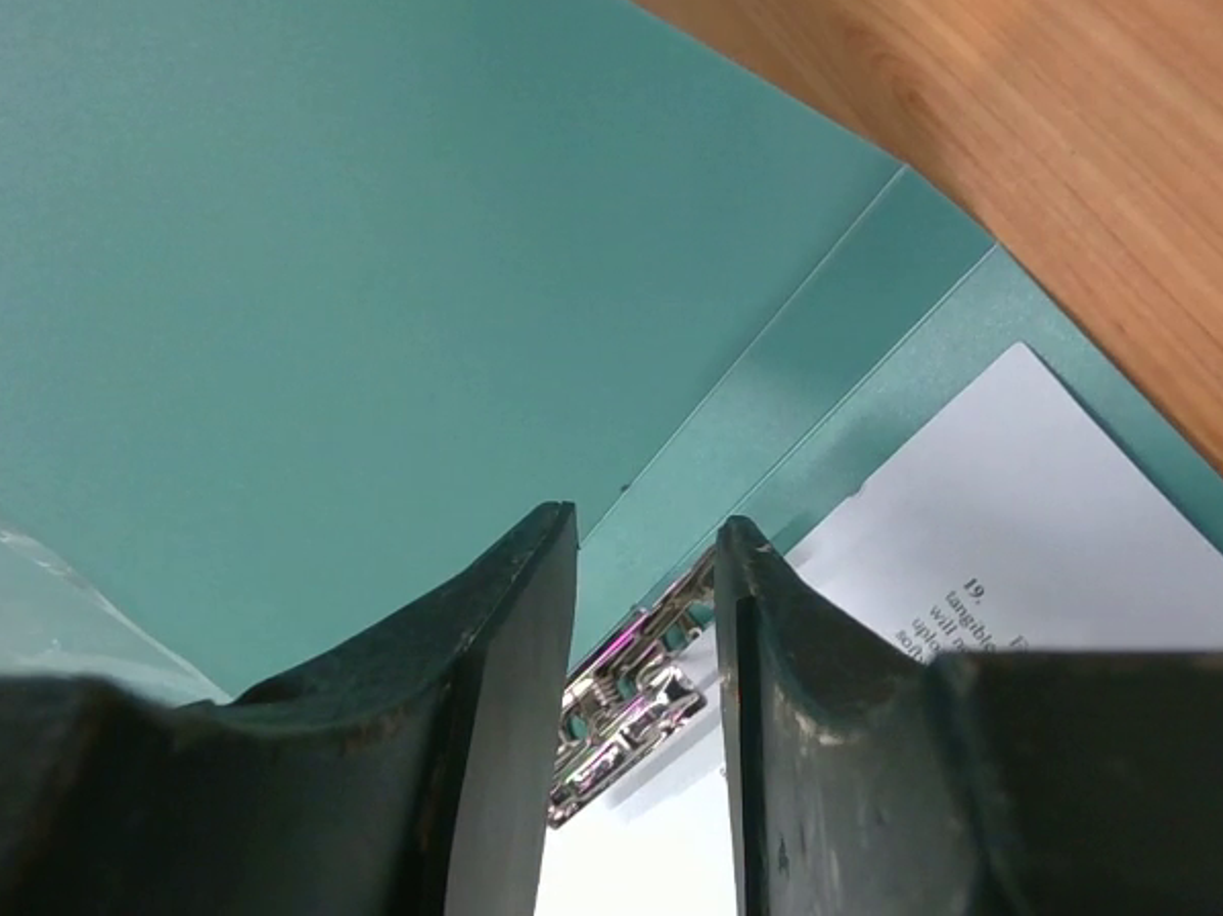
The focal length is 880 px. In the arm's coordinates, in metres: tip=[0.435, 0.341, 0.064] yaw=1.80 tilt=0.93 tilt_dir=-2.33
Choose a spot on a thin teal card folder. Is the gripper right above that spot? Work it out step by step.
Thin teal card folder: pixel (248, 409)
Where the gripper would land: (766, 484)
Gap right in the image: about -0.110 m
Gap up in the image: about 0.013 m
Image right, in the arm's axes = (cos(yaw), sin(yaw)) = (cos(1.80), sin(1.80)) = (-0.227, 0.974)
Image up, in the arm's axes = (-sin(yaw), cos(yaw)) = (-0.974, -0.227)
Move = gap right * image right + gap up * image up = -0.110 * (-0.227, 0.974) + 0.013 * (-0.974, -0.227) = (0.012, -0.110) m
Target = tip + move = (0.435, 0.341) + (0.012, -0.110) = (0.447, 0.231) m
Length of the move = sqrt(0.012^2 + (-0.110)^2) = 0.111 m
Lined up (within 0.02 m)? 0.111 >= 0.02, so no
